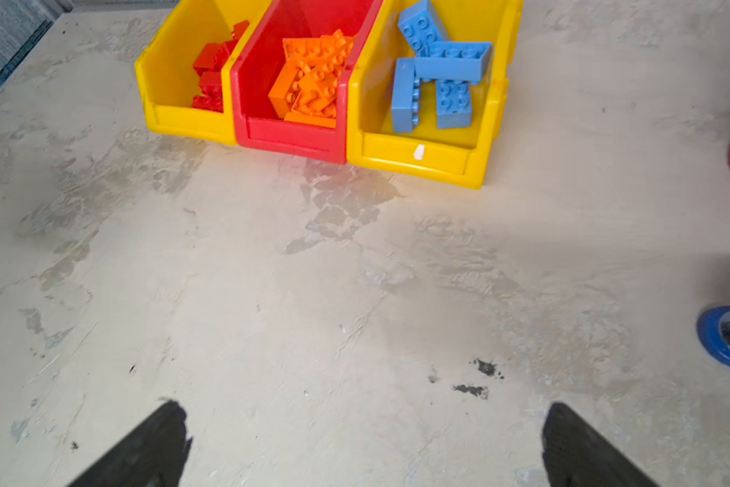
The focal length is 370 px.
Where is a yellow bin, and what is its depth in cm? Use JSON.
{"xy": [476, 4], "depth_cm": 34.3}
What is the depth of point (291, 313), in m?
0.309
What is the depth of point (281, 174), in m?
0.378
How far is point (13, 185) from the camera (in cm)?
45.5
